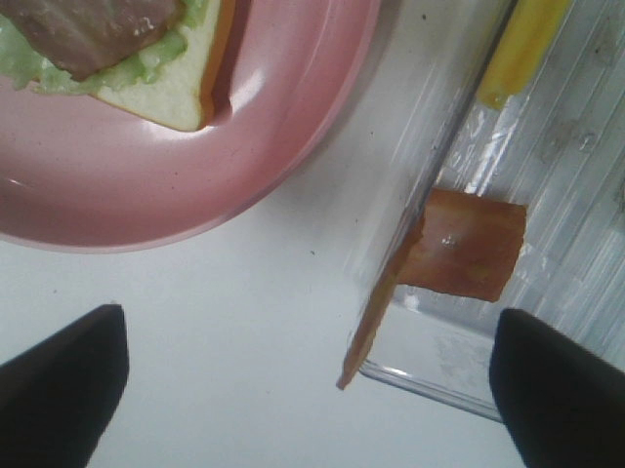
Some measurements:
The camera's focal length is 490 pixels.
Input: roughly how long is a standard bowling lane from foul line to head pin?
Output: It's about 60 feet, or roughly 18.3 metres.
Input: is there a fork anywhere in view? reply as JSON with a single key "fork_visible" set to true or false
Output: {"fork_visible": false}
Input: Estimate the depth separation of the spot at <218, 118> relative to the spot at <91, 369>.
Output: It's 8.7 cm farther away.
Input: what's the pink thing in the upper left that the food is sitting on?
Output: a pink plate
Input: How far does the camera sit from the spot at <522, 50>?
Output: It's about 12.1 cm away.
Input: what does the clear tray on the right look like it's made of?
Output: transparent plastic
Input: closer to camera: the spot at <529, 188> or the spot at <402, 413>?
Output: Should be the spot at <529, 188>.
